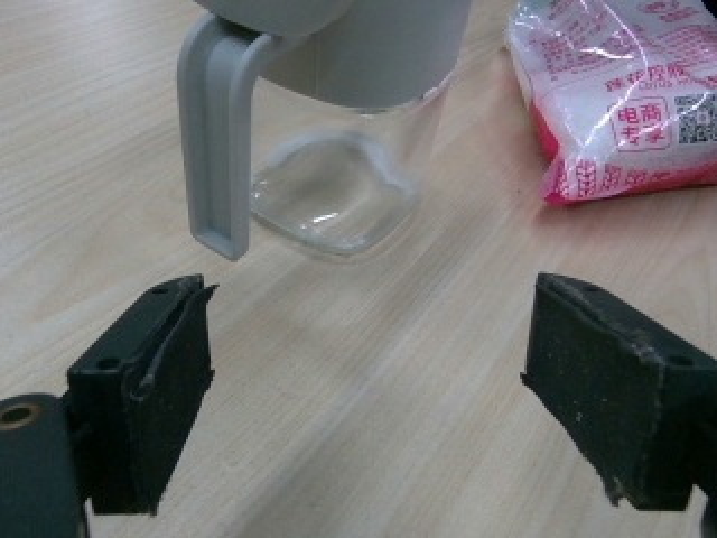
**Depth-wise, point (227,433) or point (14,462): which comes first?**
Closer: point (14,462)

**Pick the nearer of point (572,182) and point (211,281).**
Point (211,281) is closest.

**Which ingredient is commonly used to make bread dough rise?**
Yeast

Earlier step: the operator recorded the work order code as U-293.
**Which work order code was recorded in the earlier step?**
The recorded work order code was U-293.

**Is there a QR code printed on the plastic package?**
Yes, there is.

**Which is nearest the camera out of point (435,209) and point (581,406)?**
Point (581,406) is closer.

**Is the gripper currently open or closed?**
The gripper is open.

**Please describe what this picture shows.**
The picture shows two black gripper jaws above a light wood-grain surface, with a clear container that has a grey upper part and handle, and a pink and white plastic package nearby.

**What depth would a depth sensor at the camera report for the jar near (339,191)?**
That's 232 millimeters.

